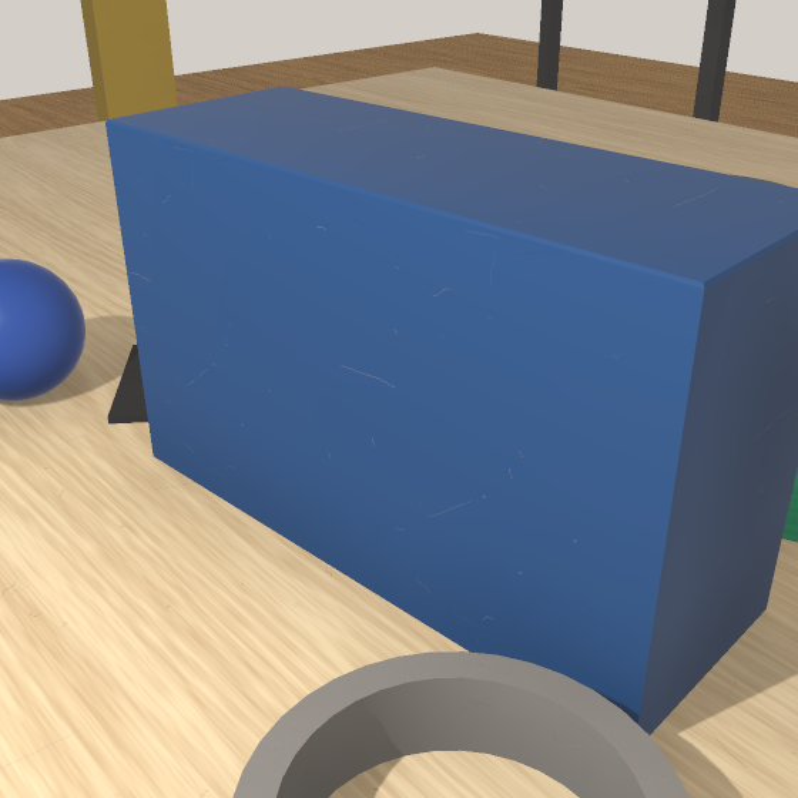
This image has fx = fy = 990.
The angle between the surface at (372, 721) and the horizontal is 90°.
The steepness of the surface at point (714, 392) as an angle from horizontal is 90°.
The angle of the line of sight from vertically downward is 62°.
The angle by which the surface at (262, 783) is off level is 0°.
